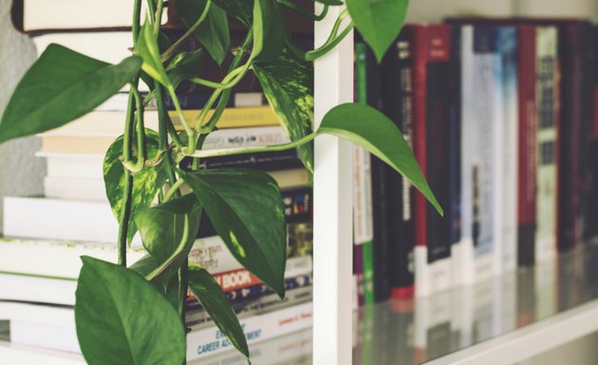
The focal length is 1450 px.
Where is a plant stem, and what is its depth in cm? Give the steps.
Pixel: (254, 149)
Edge pixels: (185, 155), (321, 133)
Size in the image = sqrt((321 - 185)^2 + (155 - 133)^2) = 138 px
True size ≈ 8.7 cm
Depth = focal length * true size / size in the image = 1450 * 8.7 / 138 = 91.4 cm
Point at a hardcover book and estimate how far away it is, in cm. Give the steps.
Pixel: (432, 154)
Edge pixels: (430, 25), (430, 293)
Size in the image = 293 - 25 = 268 px
True size ≈ 23.9 cm
Depth = focal length * true size / size in the image = 1450 * 23.9 / 268 = 129.3 cm
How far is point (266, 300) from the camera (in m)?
1.12
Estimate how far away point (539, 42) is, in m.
1.43
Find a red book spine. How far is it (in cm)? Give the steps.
Pixel: (527, 145)
Edge pixels: (525, 263), (527, 26)
Size in the image = sqrt((527 - 525)^2 + (263 - 26)^2) = 237 px
True size ≈ 23.1 cm
Depth = focal length * true size / size in the image = 1450 * 23.1 / 237 = 141.3 cm
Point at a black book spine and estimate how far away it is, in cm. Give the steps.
Pixel: (395, 181)
Edge pixels: (401, 32), (402, 297)
Size in the image = sqrt((402 - 401)^2 + (297 - 32)^2) = 265 px
True size ≈ 23.1 cm
Depth = focal length * true size / size in the image = 1450 * 23.1 / 265 = 126.4 cm
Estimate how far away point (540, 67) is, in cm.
143.4
